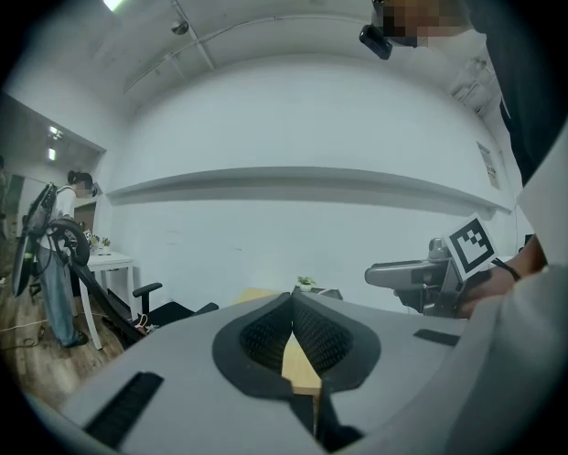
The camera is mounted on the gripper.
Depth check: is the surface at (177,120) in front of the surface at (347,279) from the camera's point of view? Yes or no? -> No
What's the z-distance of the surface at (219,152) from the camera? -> ~836 millimeters
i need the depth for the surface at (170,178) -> ~914 millimeters
